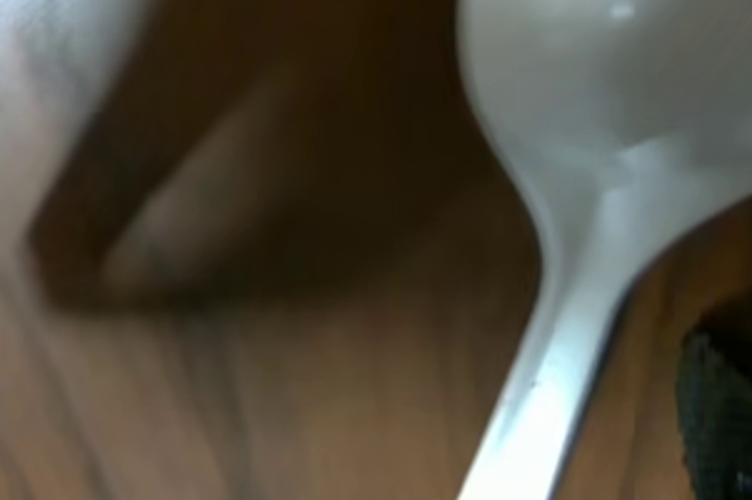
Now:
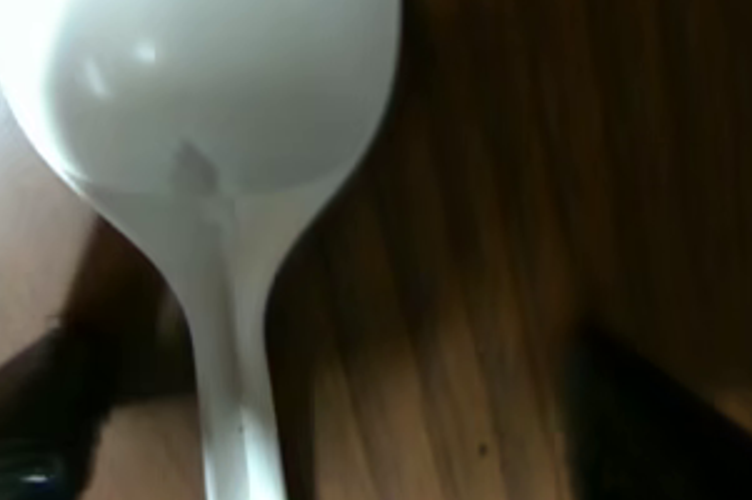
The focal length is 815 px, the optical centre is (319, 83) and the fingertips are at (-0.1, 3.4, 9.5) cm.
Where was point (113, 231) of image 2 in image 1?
[501, 172]
